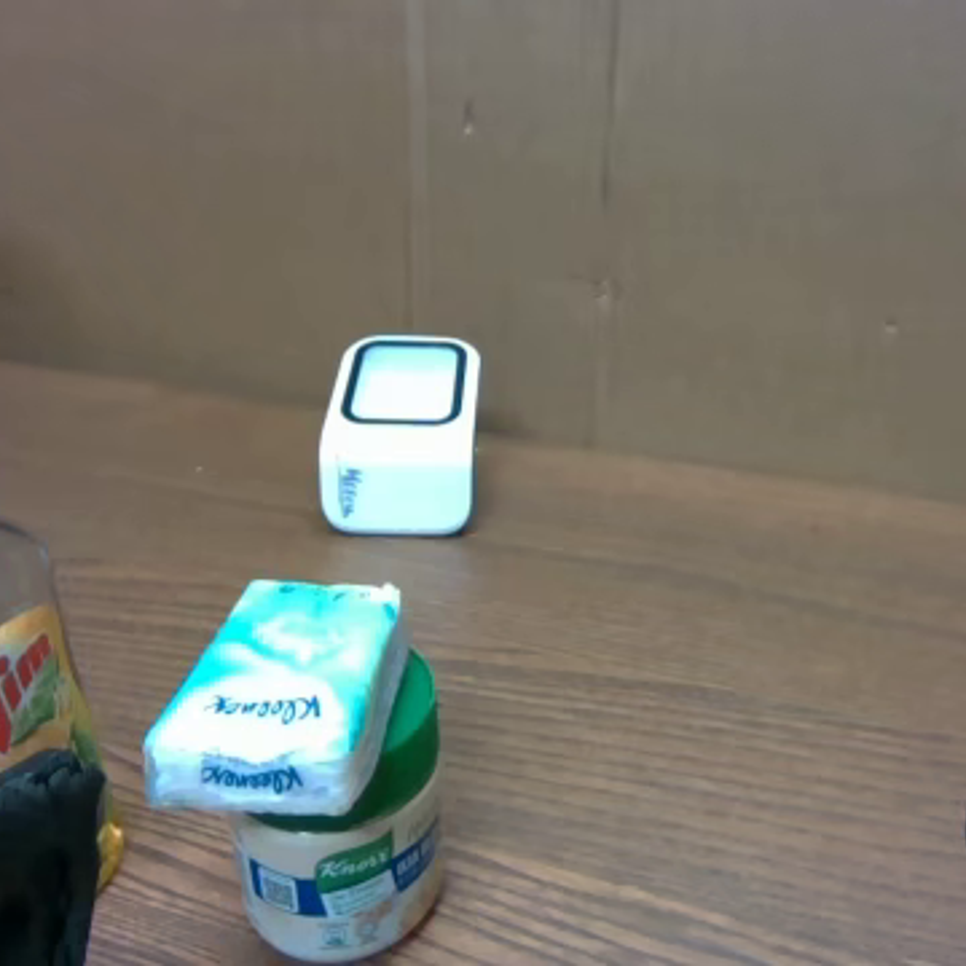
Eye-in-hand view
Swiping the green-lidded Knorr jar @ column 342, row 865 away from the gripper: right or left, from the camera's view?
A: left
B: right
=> A
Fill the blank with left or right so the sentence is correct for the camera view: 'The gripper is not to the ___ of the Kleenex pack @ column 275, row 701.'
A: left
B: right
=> A
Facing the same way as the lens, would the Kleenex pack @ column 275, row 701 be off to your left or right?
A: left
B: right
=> A
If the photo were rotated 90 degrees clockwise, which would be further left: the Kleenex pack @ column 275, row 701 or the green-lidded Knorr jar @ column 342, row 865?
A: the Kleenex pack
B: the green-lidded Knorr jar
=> B
